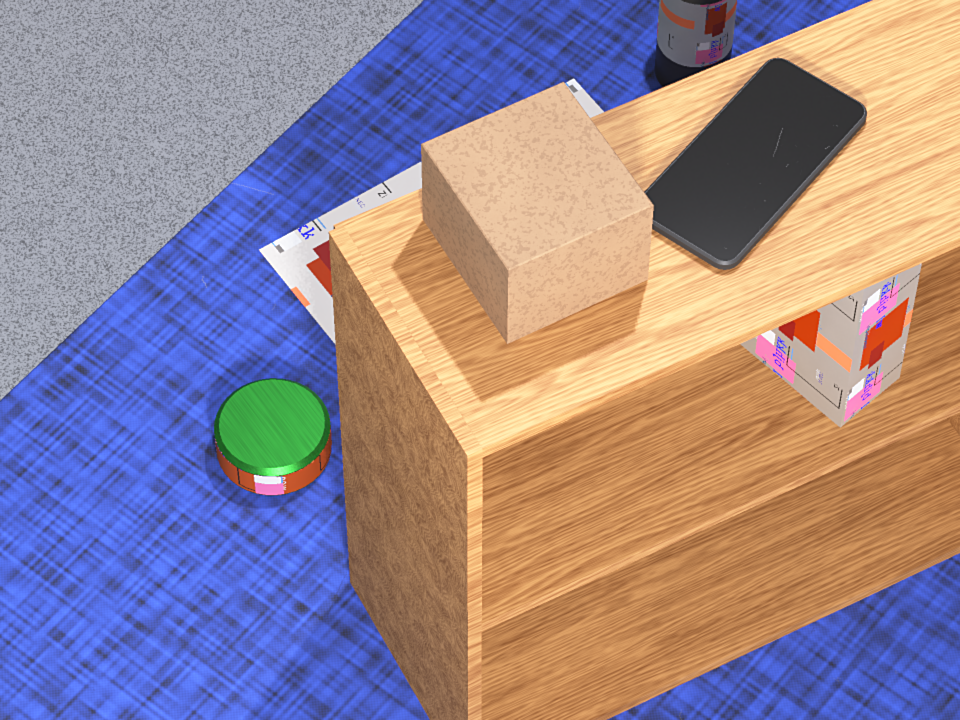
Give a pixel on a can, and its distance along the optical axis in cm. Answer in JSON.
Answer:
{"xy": [273, 436], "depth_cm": 237.6}

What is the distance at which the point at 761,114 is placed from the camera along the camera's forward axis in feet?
6.685

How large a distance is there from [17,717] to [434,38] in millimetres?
677

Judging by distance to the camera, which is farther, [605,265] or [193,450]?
[193,450]

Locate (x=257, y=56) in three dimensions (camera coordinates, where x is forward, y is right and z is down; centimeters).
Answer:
(376.5, -25.6, -34.9)

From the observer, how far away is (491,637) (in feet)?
7.583

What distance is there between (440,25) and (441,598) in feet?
2.226

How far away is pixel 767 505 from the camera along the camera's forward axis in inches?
93.42

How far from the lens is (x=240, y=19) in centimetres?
379.6

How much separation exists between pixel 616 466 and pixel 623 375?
0.218m

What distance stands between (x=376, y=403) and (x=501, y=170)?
207 millimetres

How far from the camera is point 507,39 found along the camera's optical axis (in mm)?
2630

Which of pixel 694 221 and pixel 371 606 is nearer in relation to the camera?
pixel 694 221

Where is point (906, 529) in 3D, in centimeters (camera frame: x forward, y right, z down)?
(236.2, 30.8, 12.2)

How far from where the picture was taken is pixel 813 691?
2.299m

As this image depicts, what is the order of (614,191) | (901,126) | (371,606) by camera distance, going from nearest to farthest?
(614,191) → (901,126) → (371,606)

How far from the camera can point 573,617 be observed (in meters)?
2.320

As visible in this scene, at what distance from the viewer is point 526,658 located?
2.302 meters
